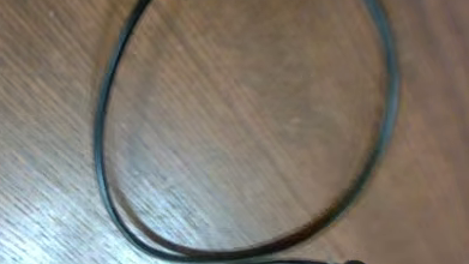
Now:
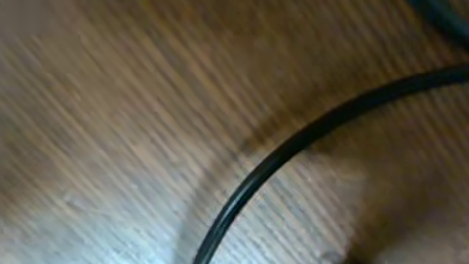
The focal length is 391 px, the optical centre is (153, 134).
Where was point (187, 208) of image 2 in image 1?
[96, 36]
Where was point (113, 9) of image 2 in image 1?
out of view
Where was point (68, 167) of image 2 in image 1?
out of view
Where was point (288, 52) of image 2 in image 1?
out of view
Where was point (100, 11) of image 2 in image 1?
out of view
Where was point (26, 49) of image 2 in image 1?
out of view
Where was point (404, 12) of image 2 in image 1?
out of view
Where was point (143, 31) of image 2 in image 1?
out of view
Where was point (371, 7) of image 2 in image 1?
out of view
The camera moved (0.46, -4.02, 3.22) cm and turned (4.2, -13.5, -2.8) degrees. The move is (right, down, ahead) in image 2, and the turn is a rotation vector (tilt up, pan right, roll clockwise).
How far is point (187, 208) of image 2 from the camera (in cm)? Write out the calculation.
Same point in image 1: (96, 36)
Lens distortion: small
Corrected for the turn = (96, 36) rotated by (-4.2, 13.5, 2.8) degrees = (193, 66)
Shift in y = 66 - 208 = -142 px
Pixels from centre = 66 - 134 = -68 px
Depth = (focal length * move down - pixels from centre * move ahead) / shift = (391 * (-4.02) - (-68) * 3.22) / (-142) = (-1571.82 - (-218.96)) / (-142) = -1352.86 / (-142) = 9.5 cm
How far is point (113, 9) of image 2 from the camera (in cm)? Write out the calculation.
Same point in image 1: out of view, so can't triangulate
Estimated depth ≈ 8.1 cm
